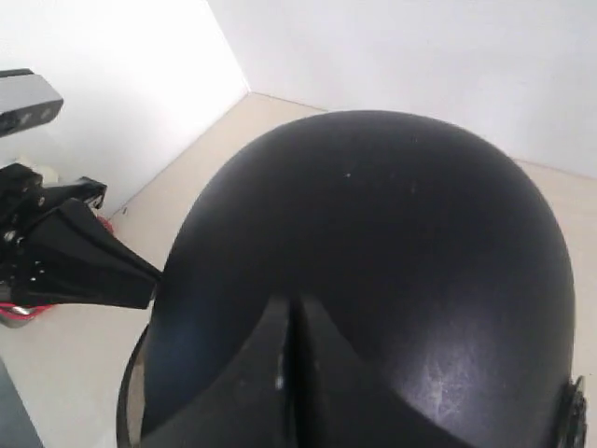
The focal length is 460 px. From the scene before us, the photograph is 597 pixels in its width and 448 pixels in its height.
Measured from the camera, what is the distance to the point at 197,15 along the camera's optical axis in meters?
0.895

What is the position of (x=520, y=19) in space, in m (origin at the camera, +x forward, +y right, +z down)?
(0.499, 0.241, -0.199)

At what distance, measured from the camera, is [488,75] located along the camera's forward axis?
1.907 feet

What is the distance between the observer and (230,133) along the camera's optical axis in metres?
1.003

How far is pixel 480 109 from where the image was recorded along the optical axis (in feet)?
2.074

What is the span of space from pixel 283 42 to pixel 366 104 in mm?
188

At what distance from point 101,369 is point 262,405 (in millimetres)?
686

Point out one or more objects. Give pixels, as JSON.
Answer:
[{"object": "grey box", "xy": [23, 103]}, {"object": "helmet dome", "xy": [392, 214]}]

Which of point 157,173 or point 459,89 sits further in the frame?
point 157,173

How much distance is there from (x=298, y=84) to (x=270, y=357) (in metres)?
0.851

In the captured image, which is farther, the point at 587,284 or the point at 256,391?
the point at 587,284

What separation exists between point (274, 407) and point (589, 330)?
0.530 m

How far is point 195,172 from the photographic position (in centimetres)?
95.5

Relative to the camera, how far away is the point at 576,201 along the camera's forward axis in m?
0.593

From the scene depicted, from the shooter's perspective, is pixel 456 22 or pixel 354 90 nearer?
pixel 456 22

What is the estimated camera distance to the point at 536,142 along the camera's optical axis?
24.09 inches

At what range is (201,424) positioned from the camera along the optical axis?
64mm

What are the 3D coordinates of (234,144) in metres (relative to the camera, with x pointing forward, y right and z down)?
(0.973, -0.133, -0.126)
